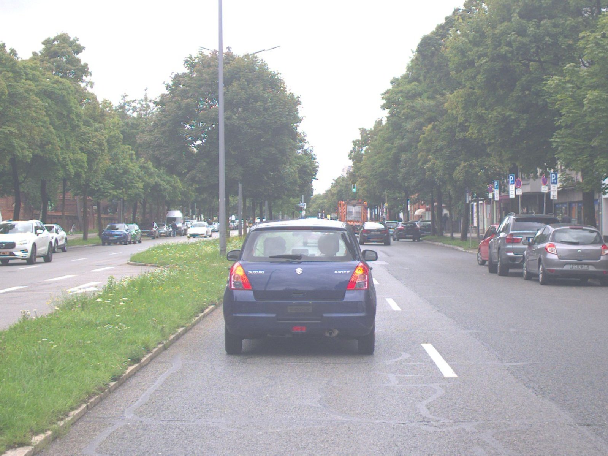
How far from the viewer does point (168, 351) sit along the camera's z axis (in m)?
14.3

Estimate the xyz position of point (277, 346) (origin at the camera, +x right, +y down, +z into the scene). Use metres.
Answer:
(-0.28, 1.27, 14.09)

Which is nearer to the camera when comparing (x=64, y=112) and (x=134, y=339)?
(x=134, y=339)

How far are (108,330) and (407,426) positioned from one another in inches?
236

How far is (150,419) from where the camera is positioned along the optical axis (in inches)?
390

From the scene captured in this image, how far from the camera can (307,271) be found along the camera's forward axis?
13.6 meters

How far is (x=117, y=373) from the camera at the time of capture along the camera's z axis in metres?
11.4

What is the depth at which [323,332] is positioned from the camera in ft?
44.2

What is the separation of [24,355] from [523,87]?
33.6 metres

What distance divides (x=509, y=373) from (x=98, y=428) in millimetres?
5164

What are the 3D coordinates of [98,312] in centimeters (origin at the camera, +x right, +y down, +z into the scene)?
(-267, 109, 1698)

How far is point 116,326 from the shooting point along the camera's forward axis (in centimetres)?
1497

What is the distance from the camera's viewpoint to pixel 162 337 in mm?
14601

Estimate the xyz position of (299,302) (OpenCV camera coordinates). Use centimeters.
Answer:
(-5, 77, 1352)

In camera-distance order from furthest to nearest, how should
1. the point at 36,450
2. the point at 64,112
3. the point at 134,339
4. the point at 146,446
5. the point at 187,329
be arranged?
the point at 64,112, the point at 187,329, the point at 134,339, the point at 146,446, the point at 36,450

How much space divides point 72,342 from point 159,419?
11.2 ft

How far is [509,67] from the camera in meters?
39.4

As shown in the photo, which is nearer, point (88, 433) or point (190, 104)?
point (88, 433)

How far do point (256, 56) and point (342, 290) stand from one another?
45.2 metres

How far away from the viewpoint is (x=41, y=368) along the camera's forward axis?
10.5m

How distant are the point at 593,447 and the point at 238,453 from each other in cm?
245

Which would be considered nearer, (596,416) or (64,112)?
(596,416)

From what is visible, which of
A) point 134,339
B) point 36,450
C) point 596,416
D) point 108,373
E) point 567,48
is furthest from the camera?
point 567,48
